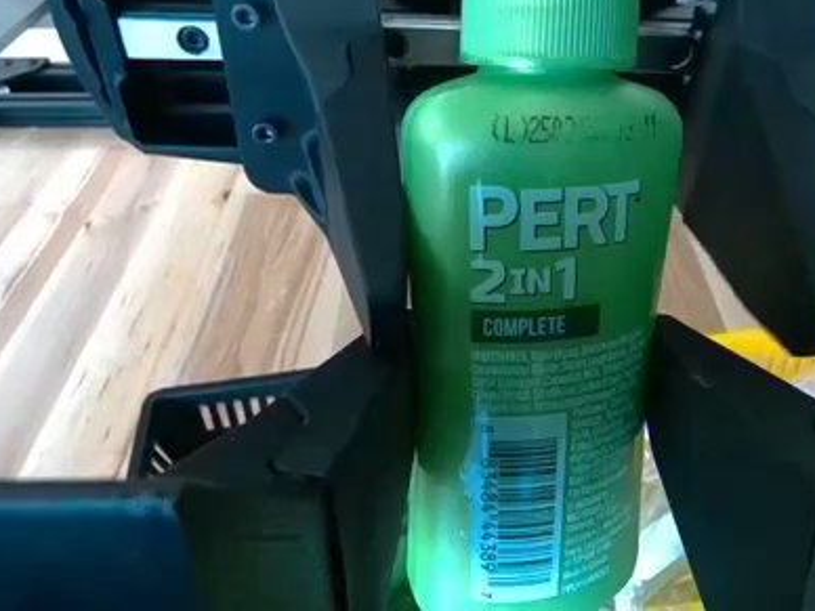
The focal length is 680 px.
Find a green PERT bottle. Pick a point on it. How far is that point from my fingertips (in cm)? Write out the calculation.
Where the fingertips would meet: at (532, 358), depth ≈ 11.0 cm
Green PERT bottle: at (540, 139), depth ≈ 7.9 cm
Forward = object depth − fingertip depth = 7.9 − 11.0 = -3.1 cm
Right of the fingertips ≈ -0.2 cm
Down from the fingertips ≈ -3.1 cm
Straight-line distance = √(forward² + right² + down²) = √((-3.1)² + (-0.2)² + (-3.1)²) = 4.4 cm
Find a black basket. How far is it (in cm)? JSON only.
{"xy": [192, 412], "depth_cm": 28.7}
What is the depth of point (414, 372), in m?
0.095
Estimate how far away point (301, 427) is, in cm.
6.9
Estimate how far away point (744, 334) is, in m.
0.306
